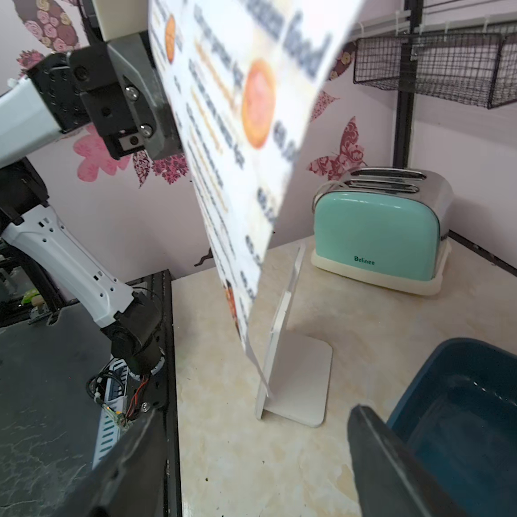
<question>how far till the fingertips are even with the white printed paper menu
Give it in millimetres. Roughly is fine. Return JSON.</question>
<answer>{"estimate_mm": 8}</answer>
<question>How far do the fingertips need to slide left or right to match up with the white printed paper menu (millimetres)? Roughly is fine. Return JSON. Count right as positive.</question>
<answer>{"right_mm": -3}</answer>
<question>How far is the white printed paper menu displaced vertically from the end effector's aim, in the end effector frame (millimetres)? Roughly is fine. Return JSON. Positive means down.</question>
<answer>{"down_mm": -95}</answer>
